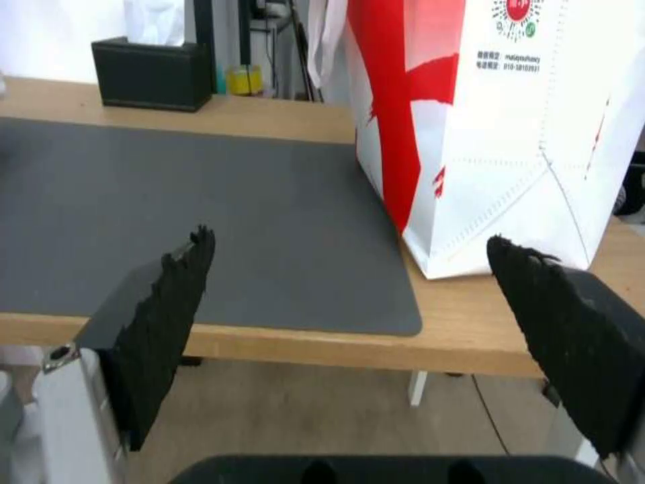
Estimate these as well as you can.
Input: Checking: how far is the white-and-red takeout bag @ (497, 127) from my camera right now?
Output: Depth: 11.1 inches.
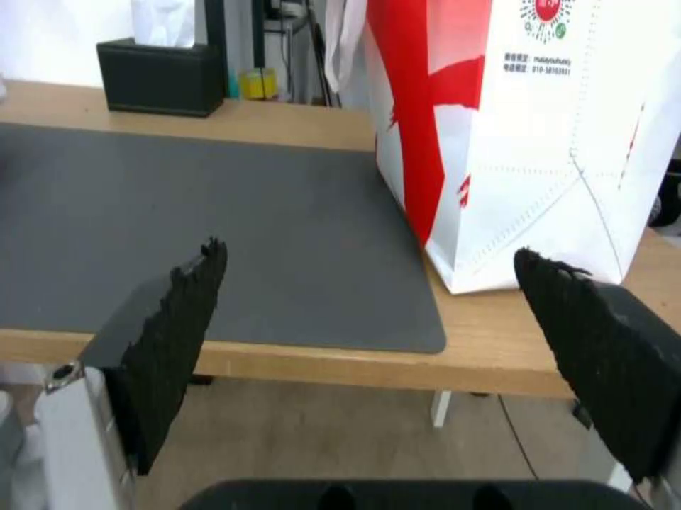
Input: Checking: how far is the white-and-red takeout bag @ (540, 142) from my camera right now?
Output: Depth: 11.2 inches.
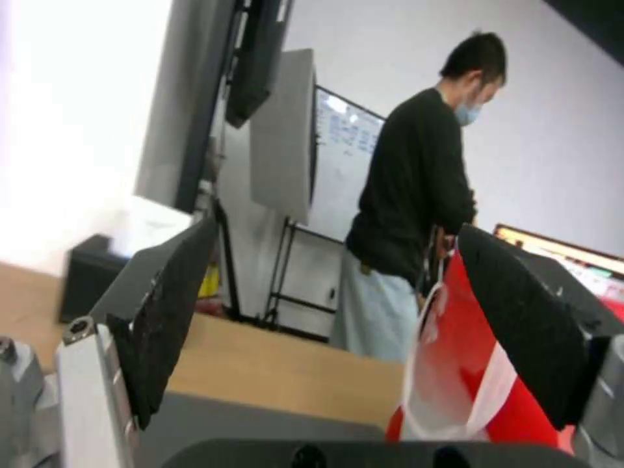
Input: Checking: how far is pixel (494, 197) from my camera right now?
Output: Depth: 129.3 inches.
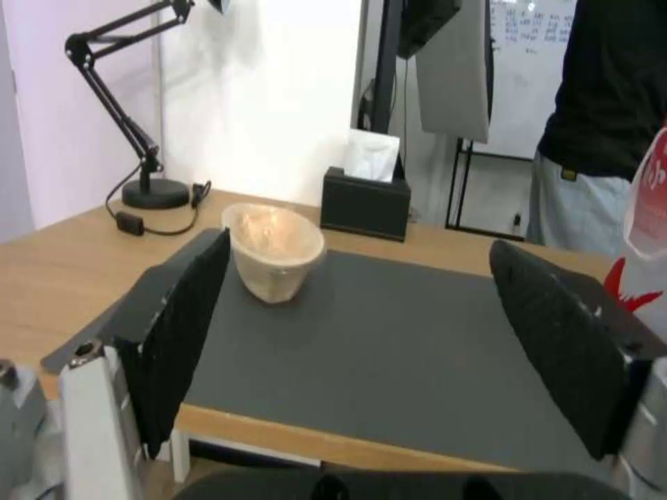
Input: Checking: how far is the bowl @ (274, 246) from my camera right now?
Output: Depth: 22.7 inches.
